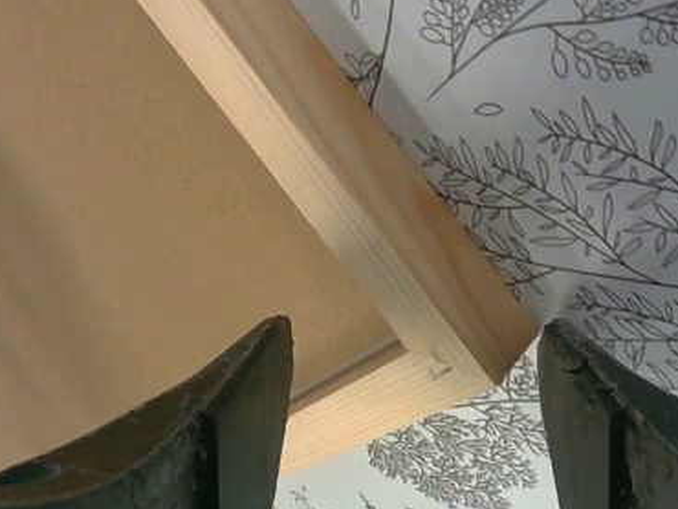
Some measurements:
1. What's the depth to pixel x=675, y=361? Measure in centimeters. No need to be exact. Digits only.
13
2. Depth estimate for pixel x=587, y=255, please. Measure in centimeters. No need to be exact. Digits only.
13
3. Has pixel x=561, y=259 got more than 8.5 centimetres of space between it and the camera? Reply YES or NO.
YES.
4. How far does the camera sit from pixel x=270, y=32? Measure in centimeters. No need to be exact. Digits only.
14
